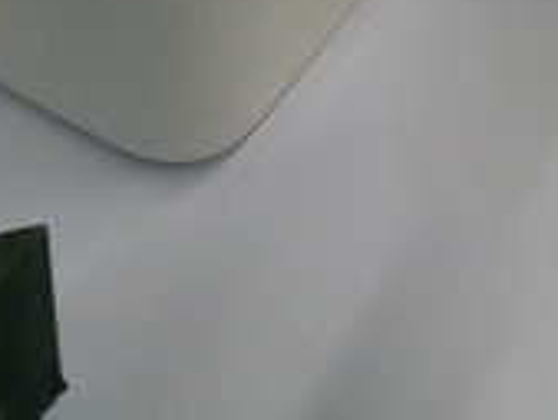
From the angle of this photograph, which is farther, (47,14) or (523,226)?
(523,226)

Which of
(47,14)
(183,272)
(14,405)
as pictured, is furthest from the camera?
(183,272)

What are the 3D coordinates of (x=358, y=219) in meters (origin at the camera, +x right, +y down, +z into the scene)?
(0.026, 0.003, 0.235)

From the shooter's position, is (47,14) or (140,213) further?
(140,213)

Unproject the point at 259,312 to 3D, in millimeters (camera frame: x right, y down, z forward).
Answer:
(-6, 31, 216)

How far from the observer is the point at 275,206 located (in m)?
0.23

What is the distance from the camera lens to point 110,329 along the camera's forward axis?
0.21m

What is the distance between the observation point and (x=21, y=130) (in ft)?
0.79

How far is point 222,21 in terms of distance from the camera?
175mm

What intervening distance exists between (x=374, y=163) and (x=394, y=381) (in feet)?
0.25

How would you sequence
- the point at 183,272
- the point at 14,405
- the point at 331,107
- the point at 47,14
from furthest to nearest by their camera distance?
the point at 331,107
the point at 183,272
the point at 47,14
the point at 14,405

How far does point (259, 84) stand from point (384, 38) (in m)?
0.08

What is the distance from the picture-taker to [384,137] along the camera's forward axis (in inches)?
9.94

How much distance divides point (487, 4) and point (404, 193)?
101mm

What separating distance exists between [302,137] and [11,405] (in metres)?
0.18

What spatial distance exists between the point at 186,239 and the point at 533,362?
11.2cm

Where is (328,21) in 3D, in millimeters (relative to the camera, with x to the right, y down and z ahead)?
(18, -67, 257)

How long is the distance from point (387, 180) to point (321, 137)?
0.091ft

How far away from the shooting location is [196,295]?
21.7 cm

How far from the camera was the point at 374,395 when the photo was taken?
0.21m

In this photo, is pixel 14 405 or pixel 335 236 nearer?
pixel 14 405

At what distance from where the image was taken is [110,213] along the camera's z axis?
228 millimetres

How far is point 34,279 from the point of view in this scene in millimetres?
91
